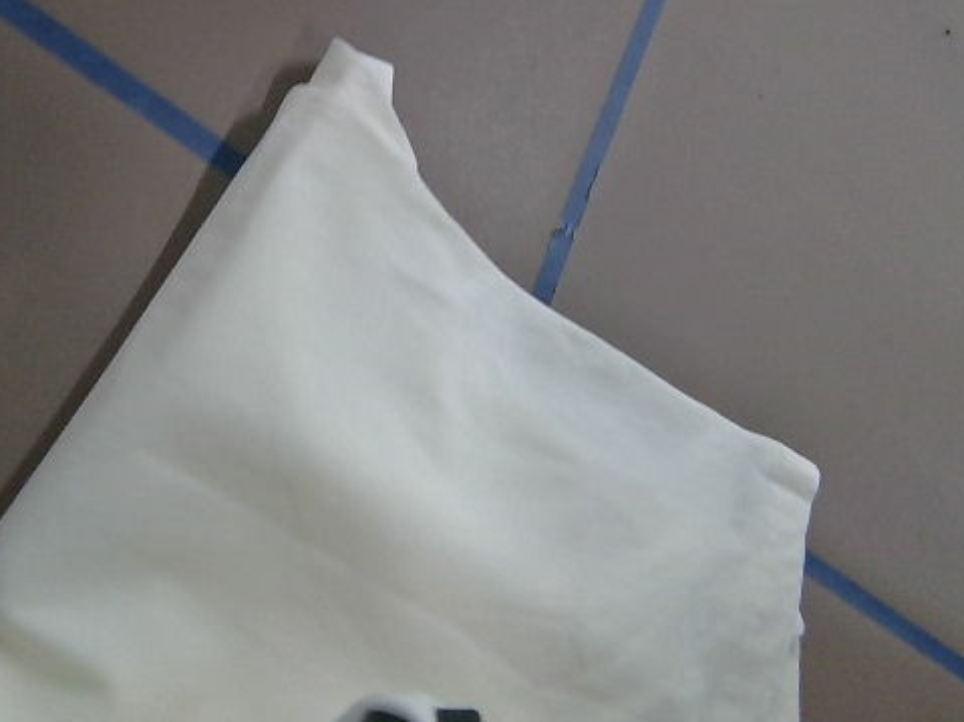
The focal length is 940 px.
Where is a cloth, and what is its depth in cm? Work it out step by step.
Pixel: (351, 475)
Endpoints: (360, 53), (360, 698)
Apparent span = 698 - 53 = 645 px
Physical span ≈ 22.1 cm
Distance = focal length × physical span / apparent span = 940 × 22.1 / 645 = 32.2 cm
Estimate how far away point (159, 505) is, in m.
0.282
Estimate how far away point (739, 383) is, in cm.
40.6
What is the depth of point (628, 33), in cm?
41.8
